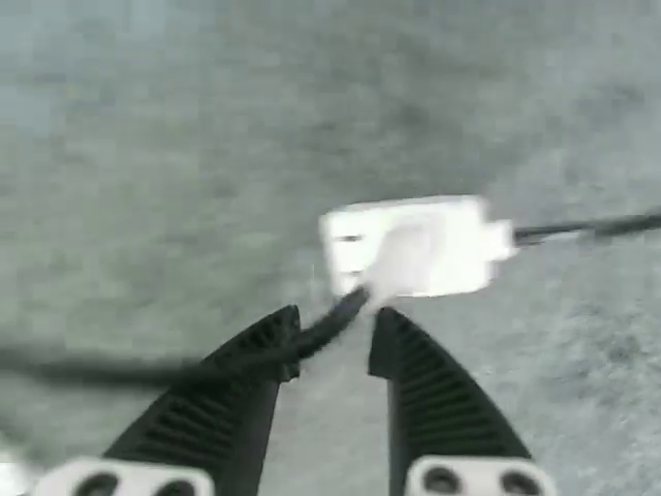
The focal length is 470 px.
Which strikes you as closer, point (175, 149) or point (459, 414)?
point (459, 414)

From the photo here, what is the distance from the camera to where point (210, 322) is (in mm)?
182

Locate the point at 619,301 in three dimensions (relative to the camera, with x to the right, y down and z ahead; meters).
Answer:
(0.116, 0.023, 0.186)

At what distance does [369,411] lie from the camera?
19.7 cm

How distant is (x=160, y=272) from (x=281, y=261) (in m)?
0.04

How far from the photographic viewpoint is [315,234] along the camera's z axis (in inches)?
6.75

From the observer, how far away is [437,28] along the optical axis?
0.15m

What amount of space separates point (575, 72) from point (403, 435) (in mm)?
135

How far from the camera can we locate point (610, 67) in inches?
6.17

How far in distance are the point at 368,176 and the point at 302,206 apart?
0.085 feet

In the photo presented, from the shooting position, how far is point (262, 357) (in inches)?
4.26

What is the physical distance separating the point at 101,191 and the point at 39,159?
2.2 centimetres

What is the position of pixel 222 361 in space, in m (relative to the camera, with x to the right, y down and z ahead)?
(-0.024, 0.027, 0.107)

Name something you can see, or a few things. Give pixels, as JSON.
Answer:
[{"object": "dark cord", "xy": [156, 367]}, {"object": "white socket", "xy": [467, 246]}]

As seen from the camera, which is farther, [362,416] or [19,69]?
[362,416]

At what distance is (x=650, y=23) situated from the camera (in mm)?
153

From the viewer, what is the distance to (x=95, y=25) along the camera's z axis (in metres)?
0.15

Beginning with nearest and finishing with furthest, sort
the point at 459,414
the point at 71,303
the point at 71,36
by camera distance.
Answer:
the point at 459,414
the point at 71,36
the point at 71,303
